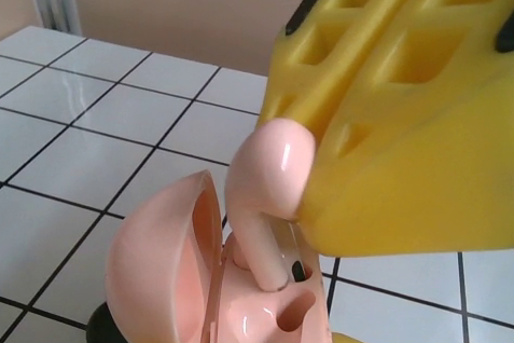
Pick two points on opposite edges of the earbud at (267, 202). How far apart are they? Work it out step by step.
Actual span: about 1.2 cm
Endpoints: (225, 194), (296, 209)
Span in the image = sqrt((296 - 225)^2 + (209 - 194)^2) = 73 px
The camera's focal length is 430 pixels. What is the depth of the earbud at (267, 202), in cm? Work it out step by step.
Depth = focal length * actual span / span in the image = 430 * 1.2 / 73 = 7.1 cm
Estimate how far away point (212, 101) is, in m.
0.506
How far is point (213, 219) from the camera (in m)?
0.094
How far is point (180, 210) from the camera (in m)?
0.075
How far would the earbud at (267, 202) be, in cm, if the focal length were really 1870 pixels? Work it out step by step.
Depth = focal length * actual span / span in the image = 1870 * 1.2 / 73 = 30.7 cm
